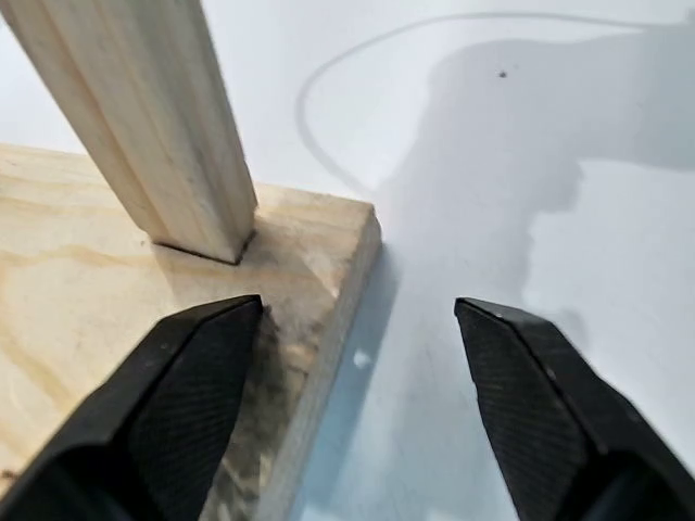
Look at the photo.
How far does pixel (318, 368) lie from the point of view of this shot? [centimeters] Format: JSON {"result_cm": 9.7}
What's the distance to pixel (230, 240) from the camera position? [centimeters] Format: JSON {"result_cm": 10.3}
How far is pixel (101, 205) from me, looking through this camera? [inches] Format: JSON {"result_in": 5.0}
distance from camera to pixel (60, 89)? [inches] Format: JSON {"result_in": 2.9}
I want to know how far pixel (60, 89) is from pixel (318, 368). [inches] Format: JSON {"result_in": 3.6}
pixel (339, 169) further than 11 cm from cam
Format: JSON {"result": true}
